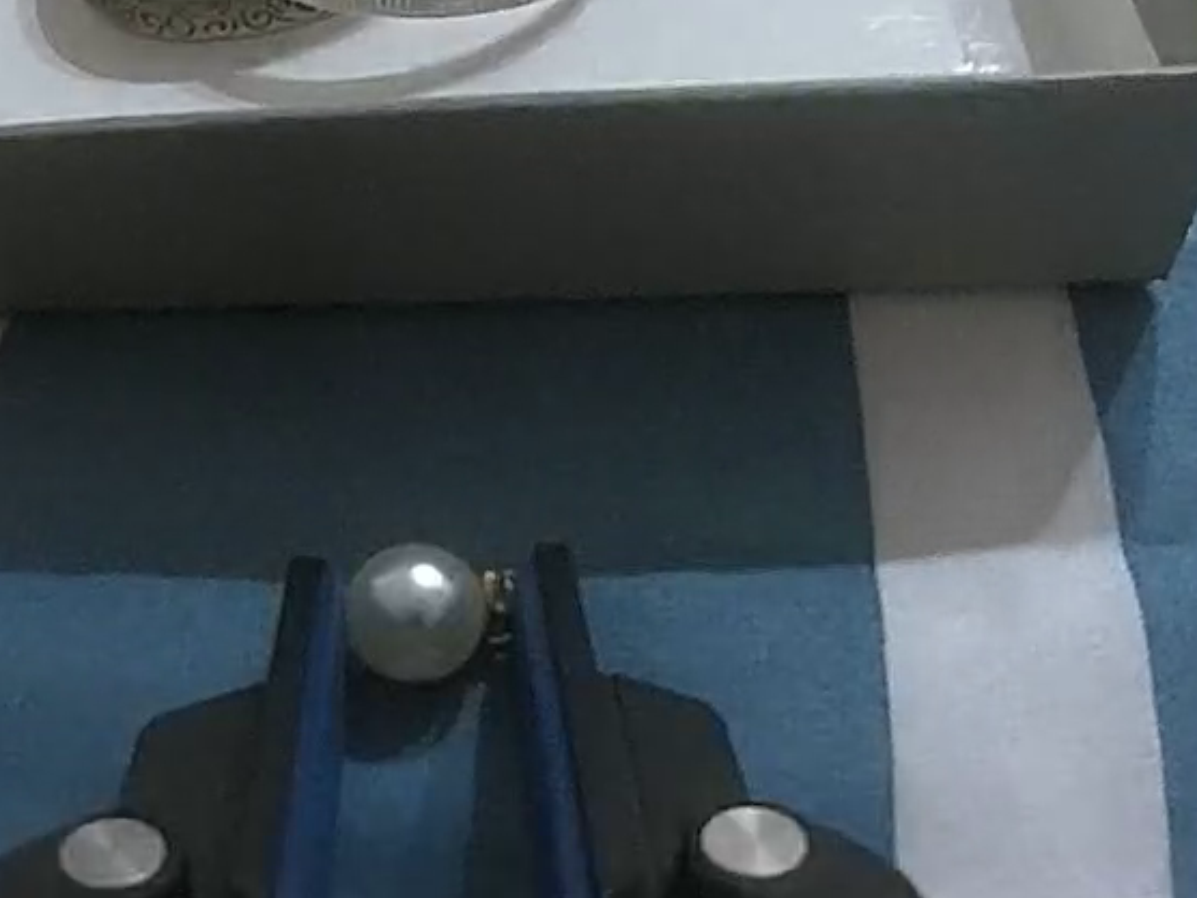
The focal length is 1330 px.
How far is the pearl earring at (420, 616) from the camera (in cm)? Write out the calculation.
Real span ≈ 1.4 cm
Opposite edges: (420, 543), (420, 688)
Span in the image = 688 - 543 = 145 px
Distance = focal length · real span / span in the image = 1330 · 1.4 / 145 = 12.8 cm
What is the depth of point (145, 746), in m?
0.092
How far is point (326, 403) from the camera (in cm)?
14.8
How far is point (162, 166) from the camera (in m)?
0.133
